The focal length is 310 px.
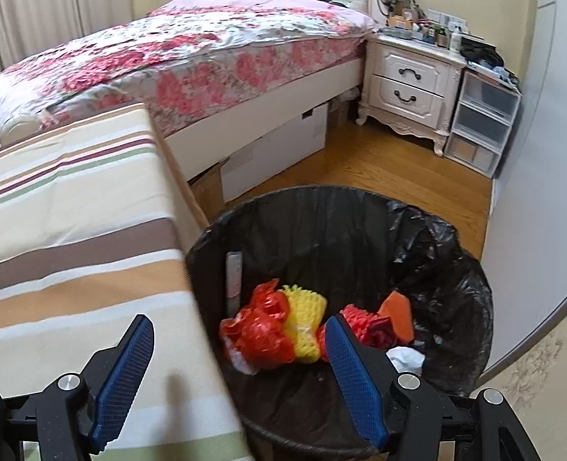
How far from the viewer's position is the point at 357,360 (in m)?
0.089

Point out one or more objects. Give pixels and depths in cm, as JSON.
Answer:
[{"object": "bin", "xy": [462, 280], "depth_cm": 26.1}]

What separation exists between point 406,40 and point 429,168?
0.698 m

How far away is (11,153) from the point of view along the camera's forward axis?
0.281 m

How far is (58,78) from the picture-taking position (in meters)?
0.495

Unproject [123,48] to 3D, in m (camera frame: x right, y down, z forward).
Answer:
(-0.420, -0.511, 0.670)

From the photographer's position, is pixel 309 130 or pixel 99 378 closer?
pixel 99 378

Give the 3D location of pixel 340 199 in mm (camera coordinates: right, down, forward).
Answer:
(63, -34, 341)

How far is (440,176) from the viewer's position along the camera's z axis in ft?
4.637

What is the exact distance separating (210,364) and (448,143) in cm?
177.2

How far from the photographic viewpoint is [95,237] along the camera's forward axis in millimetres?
178

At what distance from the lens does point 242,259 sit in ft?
1.031

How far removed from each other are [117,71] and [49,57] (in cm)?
80.5

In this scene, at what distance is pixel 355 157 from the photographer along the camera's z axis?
1465 mm

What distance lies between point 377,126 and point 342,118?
0.738 feet

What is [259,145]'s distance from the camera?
1.144 metres

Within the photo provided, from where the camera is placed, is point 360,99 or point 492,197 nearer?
point 492,197

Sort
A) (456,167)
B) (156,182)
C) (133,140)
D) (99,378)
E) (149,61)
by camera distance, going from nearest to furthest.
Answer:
(99,378) < (156,182) < (133,140) < (149,61) < (456,167)
